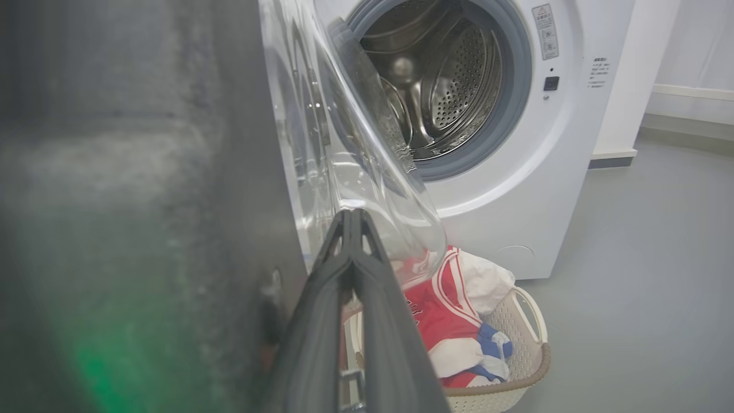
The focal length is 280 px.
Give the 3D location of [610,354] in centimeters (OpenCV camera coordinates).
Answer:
(49.0, 31.0, 53.1)

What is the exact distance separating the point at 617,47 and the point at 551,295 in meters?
0.54

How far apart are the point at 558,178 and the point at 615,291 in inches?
14.65

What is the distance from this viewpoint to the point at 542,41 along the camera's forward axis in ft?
1.42

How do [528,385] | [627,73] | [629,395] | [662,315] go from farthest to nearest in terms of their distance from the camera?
[627,73] → [662,315] → [629,395] → [528,385]

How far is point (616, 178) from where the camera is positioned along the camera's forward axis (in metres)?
1.09

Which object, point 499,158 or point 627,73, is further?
point 627,73

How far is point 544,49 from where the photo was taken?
43.8 cm

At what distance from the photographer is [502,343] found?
0.51m

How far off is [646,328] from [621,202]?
0.56 m

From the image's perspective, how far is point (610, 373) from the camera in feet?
1.65

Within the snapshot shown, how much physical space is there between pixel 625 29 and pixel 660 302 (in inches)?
24.21

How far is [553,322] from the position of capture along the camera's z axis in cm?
60.8

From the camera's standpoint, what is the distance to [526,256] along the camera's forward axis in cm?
64.0

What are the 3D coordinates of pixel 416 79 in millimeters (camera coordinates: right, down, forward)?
(154, -352, 822)

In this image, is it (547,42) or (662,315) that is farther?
(662,315)

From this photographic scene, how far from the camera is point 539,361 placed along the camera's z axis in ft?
1.33

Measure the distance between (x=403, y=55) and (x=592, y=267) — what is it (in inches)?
30.47

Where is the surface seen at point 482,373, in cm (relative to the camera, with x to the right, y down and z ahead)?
(19.9, 29.4, 46.4)

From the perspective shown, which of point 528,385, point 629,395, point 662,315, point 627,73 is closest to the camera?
point 528,385

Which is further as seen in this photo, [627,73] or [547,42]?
[627,73]

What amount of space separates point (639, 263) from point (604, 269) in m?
0.10

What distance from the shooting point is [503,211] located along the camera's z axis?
57.4 centimetres
